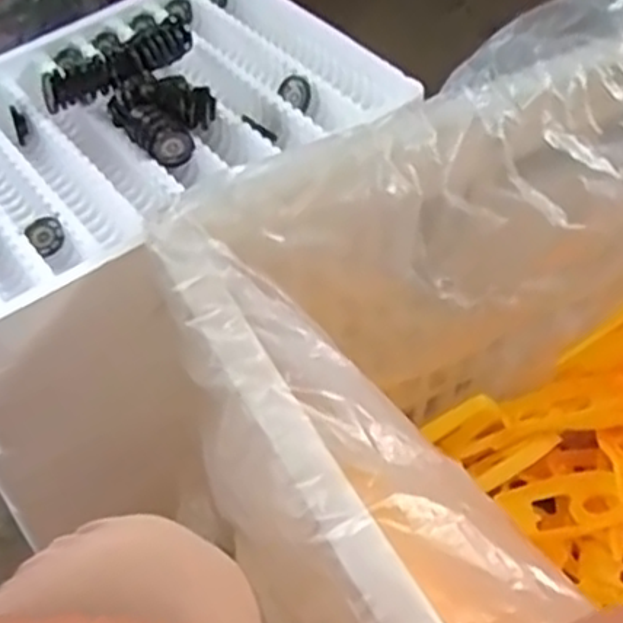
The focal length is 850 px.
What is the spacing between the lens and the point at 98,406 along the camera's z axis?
547mm

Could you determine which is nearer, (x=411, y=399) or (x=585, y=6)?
(x=585, y=6)

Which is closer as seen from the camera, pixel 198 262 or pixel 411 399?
pixel 198 262

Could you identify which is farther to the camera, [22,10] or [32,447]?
[22,10]

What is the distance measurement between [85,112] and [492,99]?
0.886 ft

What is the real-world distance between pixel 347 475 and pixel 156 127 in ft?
0.91

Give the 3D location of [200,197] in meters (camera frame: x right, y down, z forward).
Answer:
(-0.063, -0.064, 0.484)

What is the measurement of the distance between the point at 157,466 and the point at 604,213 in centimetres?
34.5

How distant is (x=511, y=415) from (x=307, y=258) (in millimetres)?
319

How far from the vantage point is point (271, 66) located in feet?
2.03

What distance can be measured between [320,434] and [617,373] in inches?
18.83

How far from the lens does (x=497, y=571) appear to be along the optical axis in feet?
1.21

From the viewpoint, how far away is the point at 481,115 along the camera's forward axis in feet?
1.70

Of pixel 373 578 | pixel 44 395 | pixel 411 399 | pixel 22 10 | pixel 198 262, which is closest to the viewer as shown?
pixel 373 578

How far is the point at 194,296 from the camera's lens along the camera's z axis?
443 mm

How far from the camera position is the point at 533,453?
2.468 feet

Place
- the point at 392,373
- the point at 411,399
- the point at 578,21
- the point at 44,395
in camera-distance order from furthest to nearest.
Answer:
1. the point at 411,399
2. the point at 392,373
3. the point at 578,21
4. the point at 44,395

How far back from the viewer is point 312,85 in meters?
0.59

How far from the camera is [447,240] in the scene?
57.3cm

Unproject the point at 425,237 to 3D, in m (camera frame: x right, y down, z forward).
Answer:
(0.075, -0.048, 0.577)

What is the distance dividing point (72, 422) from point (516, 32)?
14.86 inches

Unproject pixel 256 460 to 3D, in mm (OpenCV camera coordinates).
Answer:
(-26, 71, 400)

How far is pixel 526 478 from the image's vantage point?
0.76 m
